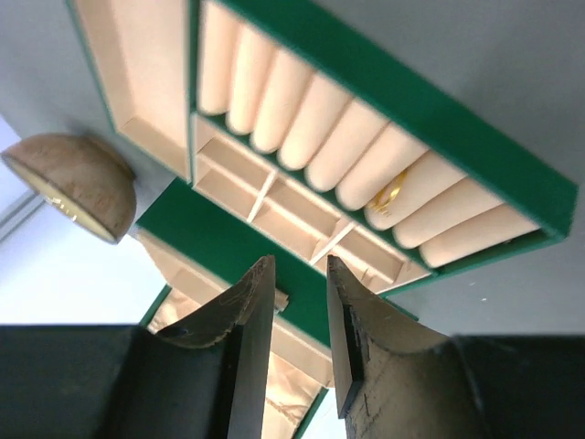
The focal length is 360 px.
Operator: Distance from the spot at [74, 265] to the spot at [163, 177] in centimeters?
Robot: 47.6
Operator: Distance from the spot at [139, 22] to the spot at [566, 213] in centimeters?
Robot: 20.0
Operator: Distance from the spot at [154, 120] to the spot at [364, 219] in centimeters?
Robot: 16.3
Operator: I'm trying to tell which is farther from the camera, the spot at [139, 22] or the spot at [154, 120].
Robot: spot at [154, 120]
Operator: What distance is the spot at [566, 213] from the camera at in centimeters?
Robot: 11.9
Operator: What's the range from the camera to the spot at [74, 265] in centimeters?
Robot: 68.3
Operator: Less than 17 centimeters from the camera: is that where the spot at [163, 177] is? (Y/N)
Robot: N
